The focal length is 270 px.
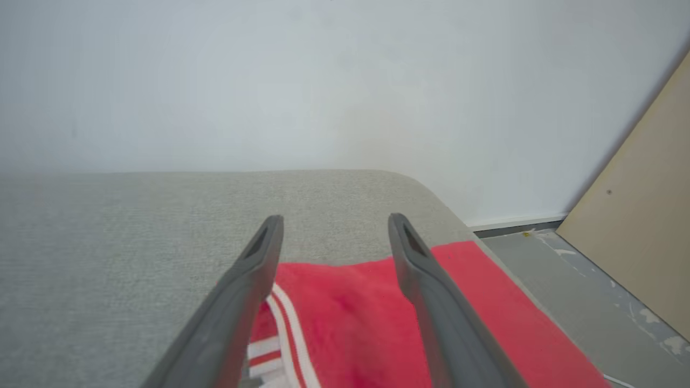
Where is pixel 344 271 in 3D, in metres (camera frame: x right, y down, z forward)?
(-0.002, 0.045, 0.209)

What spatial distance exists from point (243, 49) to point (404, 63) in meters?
0.251

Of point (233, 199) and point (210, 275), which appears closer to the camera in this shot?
point (210, 275)

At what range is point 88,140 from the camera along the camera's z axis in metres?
0.360

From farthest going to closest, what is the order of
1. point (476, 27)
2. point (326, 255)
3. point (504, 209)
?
point (504, 209) → point (476, 27) → point (326, 255)

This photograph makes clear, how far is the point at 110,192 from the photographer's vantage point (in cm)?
24.4

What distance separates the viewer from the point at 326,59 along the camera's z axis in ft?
1.305

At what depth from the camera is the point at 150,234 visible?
206 millimetres

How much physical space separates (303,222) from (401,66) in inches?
13.35

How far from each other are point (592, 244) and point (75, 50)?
123.4 centimetres

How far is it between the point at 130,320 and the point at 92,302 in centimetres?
3.0

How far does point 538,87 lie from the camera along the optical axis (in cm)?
53.2

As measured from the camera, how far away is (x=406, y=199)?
34.8 centimetres

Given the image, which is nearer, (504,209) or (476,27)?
(476,27)

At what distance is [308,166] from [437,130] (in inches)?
10.49

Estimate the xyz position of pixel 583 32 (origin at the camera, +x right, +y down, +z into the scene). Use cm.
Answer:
(46.1, -35.8, 48.5)

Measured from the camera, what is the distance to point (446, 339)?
0.065 metres

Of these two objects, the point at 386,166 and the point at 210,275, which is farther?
the point at 386,166

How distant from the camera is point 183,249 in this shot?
0.199m

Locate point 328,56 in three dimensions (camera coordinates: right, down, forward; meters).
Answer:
(-0.029, -0.241, 0.397)

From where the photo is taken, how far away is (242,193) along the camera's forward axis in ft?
0.922

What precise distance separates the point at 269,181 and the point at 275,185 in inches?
0.40

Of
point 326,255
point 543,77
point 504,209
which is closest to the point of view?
point 326,255
